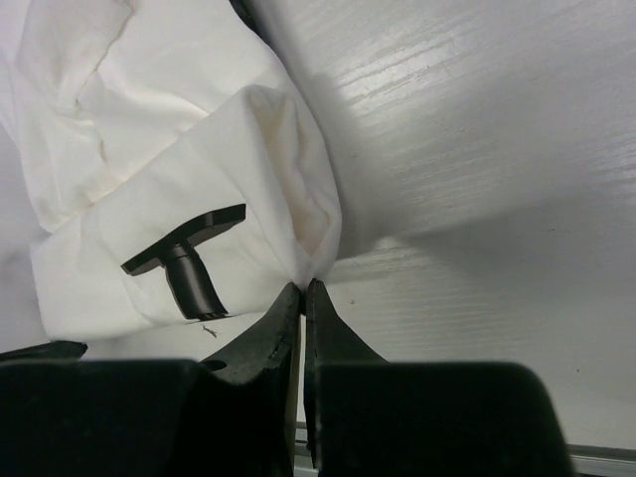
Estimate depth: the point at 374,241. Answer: 17cm
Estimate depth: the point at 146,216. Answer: 19cm
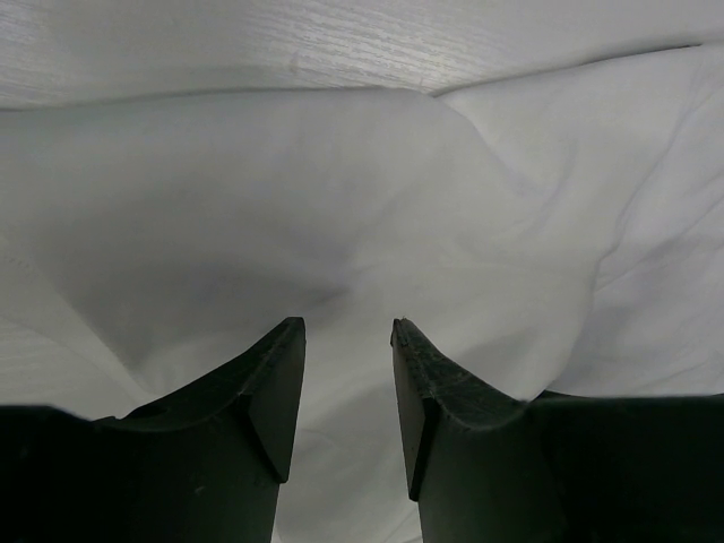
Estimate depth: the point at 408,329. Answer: 13cm
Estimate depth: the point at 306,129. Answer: 15cm
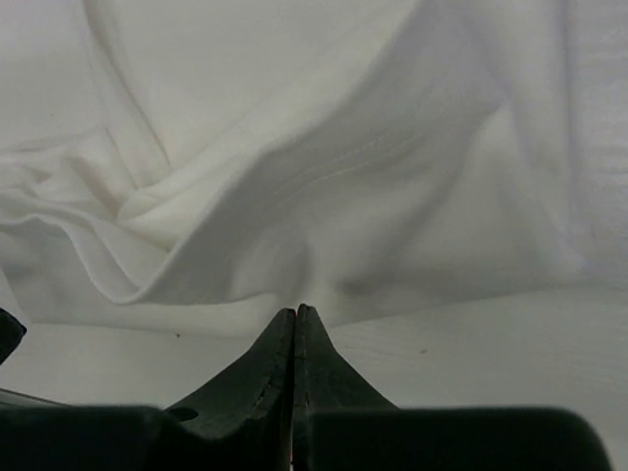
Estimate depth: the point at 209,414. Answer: 7cm
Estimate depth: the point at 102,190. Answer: 20cm
